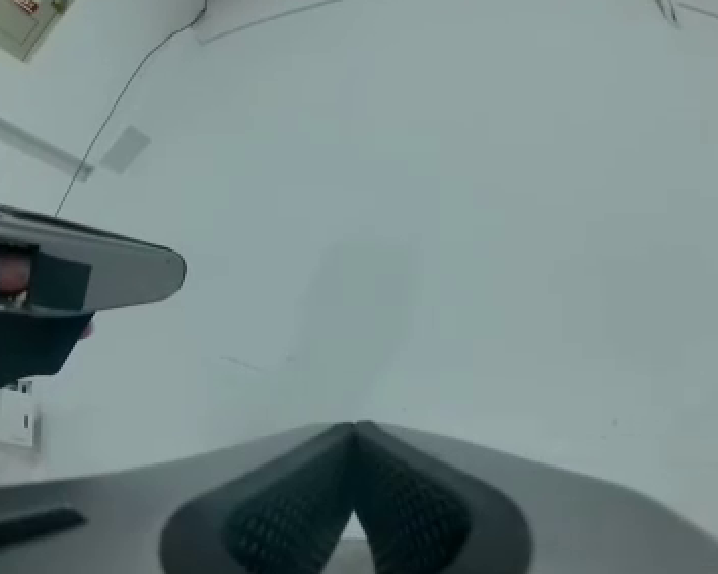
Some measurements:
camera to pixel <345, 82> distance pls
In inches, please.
Close to 27.0 in.
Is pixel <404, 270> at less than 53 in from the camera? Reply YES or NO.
YES
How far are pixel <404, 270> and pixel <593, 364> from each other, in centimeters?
Roughly 36.3 cm in a straight line.
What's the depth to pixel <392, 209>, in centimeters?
About 58.6 cm from the camera.
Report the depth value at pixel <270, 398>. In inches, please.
Roughly 23.1 in from the viewpoint.
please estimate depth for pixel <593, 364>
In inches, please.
17.0 in, roughly.
